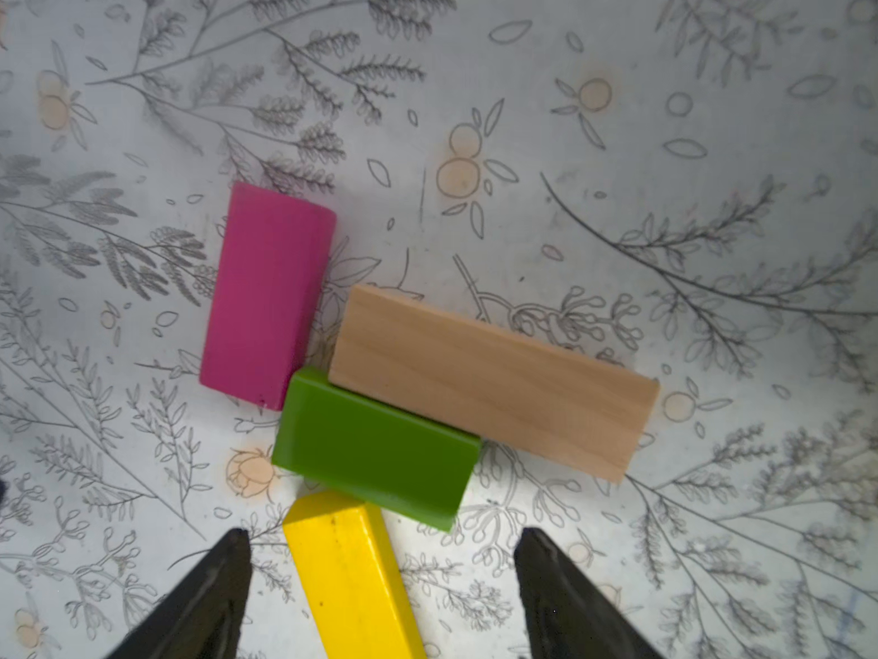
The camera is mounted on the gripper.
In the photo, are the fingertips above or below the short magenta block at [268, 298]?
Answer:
below
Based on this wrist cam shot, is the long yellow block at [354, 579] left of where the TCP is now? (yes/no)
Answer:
yes
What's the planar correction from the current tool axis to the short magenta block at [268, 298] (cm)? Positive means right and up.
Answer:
(-3.6, 4.6)
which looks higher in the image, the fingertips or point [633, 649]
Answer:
the fingertips
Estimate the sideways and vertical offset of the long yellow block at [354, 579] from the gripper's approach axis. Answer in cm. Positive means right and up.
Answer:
(-1.0, -3.4)
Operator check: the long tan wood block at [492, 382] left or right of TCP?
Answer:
right
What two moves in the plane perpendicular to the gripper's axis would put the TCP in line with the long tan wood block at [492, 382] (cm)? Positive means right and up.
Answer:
(3.0, 2.8)
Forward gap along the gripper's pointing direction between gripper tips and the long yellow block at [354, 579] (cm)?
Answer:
1.4
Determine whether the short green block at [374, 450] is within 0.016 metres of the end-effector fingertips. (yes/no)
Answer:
no
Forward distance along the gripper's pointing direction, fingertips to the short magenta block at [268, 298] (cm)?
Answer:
4.3
